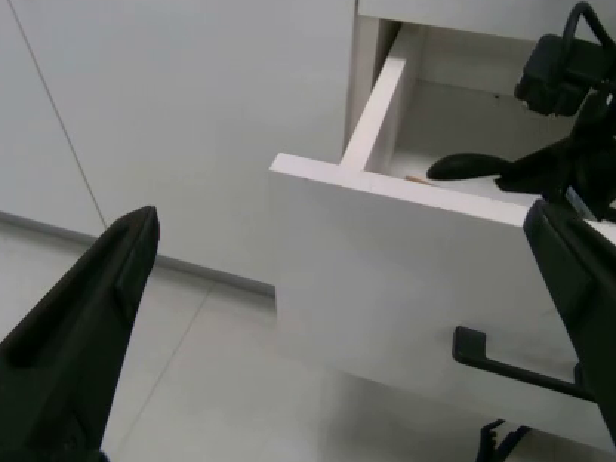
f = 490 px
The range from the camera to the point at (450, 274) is 28.2cm.
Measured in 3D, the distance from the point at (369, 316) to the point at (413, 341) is 3.9cm.
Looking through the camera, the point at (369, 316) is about 34.0cm away.
